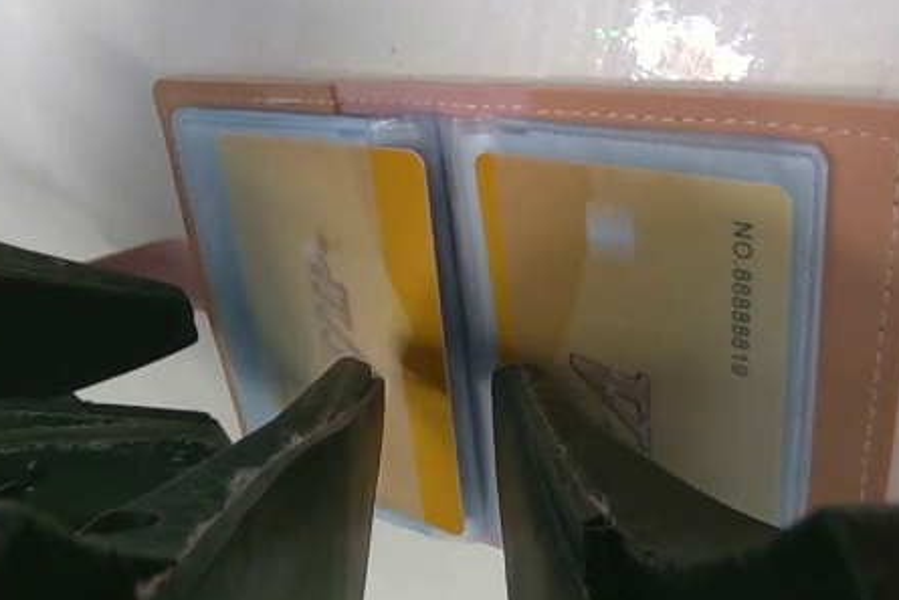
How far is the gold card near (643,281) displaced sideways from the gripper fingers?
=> 3 centimeters to the right.
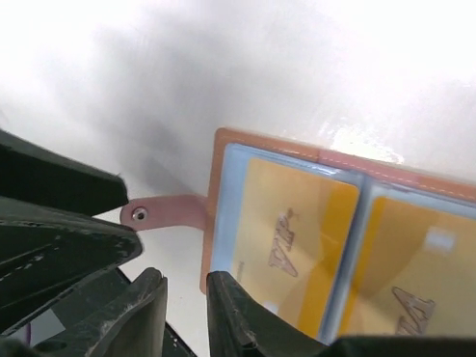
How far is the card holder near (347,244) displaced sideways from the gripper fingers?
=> 7 centimeters to the right.
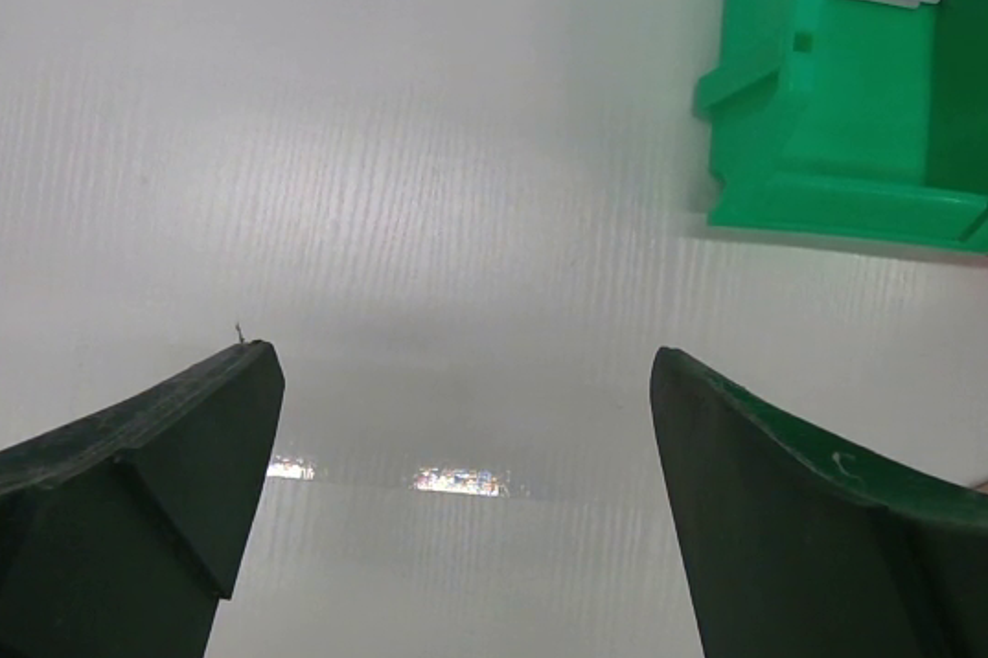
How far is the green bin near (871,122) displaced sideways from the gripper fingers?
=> 17 centimeters to the right.
